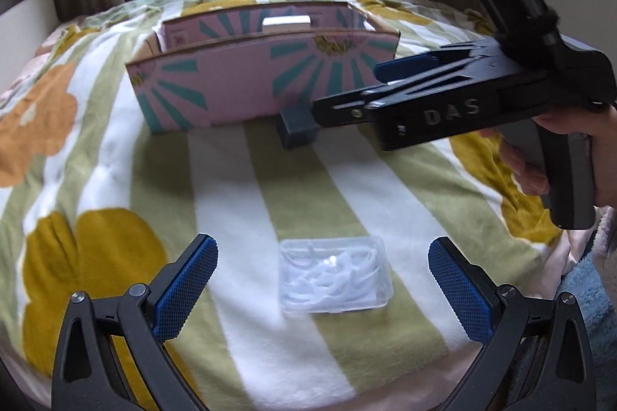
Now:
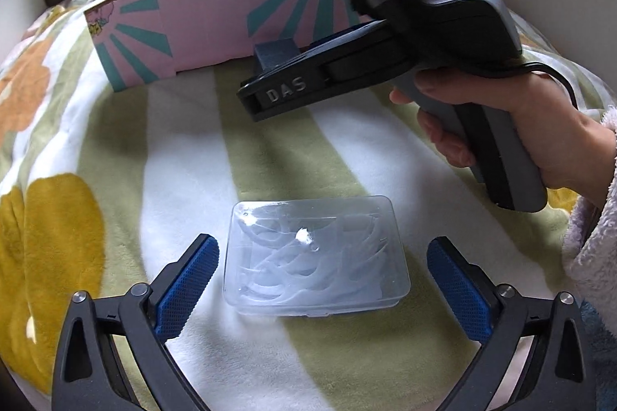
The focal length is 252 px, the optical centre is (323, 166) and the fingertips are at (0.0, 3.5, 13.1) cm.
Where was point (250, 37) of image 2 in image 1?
[274, 99]
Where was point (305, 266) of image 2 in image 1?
[327, 281]
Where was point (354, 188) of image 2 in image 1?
[358, 227]
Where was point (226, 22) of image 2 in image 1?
[255, 86]
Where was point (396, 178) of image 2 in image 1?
[388, 219]
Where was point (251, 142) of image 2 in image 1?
[281, 191]
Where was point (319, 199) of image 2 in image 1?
[335, 236]
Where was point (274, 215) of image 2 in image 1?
[304, 247]
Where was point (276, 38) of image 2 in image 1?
[296, 100]
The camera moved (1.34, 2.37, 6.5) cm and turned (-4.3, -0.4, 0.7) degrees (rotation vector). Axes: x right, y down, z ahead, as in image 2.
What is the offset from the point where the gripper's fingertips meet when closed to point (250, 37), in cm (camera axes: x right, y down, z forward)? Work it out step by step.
In image 1: (274, 99)
Lens distortion: too large to triangulate
Depth ~ 20.7 cm
Right of the camera ~ -6.9 cm
Down from the camera ~ -12.1 cm
From the fingertips = (right, down, depth) - fingertips = (-6.9, -12.1, 20.7) - (0.0, 3.5, 13.1) = (-6.9, -15.6, 7.6) cm
Between the fingers? no
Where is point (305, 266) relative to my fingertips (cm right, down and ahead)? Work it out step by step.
In image 1: (327, 281)
Lens distortion: small
With the camera's turn undone = (327, 281) rotated by (4.3, 0.4, -0.7) degrees = (330, 259)
Parallax in x = 330 - 305 = 25 px
Pixels from centre = 330 - 323 = 7 px
Depth = (focal length * move right - pixels from centre * move ahead) / parallax = (252 * 1.34 - 7 * 6.5) / 25 = (337.68 - 45.5) / 25 = 292.18 / 25 = 11.7 cm
Right of the camera ~ -0.9 cm
Down from the camera ~ 5.0 cm
From the fingertips = (right, down, depth) - fingertips = (-0.9, 5.0, 11.7) - (0.0, 3.5, 13.1) = (-0.9, 1.5, -1.4) cm
Between the fingers? maybe
